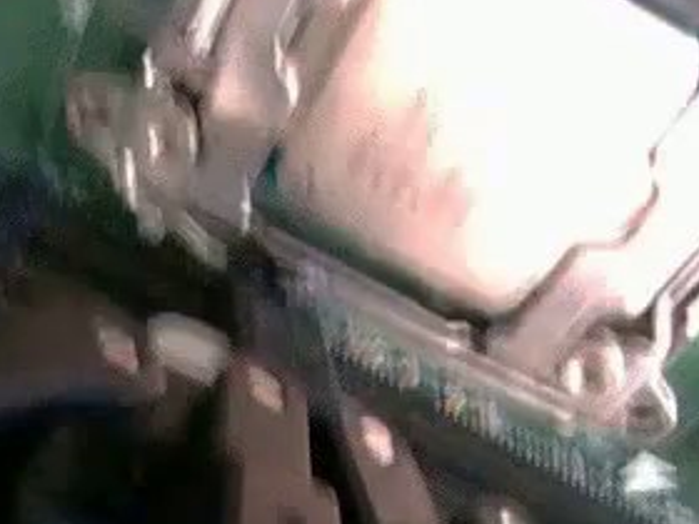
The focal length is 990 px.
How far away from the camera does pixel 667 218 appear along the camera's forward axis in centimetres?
13.4

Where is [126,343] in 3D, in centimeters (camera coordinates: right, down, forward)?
(-2.6, 0.9, 11.4)

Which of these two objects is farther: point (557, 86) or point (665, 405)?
point (665, 405)

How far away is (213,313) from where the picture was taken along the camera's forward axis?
153mm

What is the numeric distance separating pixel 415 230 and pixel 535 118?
0.021m

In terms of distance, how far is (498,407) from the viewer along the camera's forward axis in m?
0.161

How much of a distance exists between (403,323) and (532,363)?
0.020 m

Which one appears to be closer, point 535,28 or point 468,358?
point 535,28

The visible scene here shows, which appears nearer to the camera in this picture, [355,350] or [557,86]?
[557,86]

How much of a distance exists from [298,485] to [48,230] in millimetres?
78

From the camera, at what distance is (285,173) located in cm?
13.9

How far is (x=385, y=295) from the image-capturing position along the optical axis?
153 mm

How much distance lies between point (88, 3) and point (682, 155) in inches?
3.20

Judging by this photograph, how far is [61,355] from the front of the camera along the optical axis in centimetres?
10.3

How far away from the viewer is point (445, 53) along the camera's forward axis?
12.8 cm

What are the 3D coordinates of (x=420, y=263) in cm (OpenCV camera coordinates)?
(1.0, 0.0, 14.2)

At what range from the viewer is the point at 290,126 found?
136 millimetres
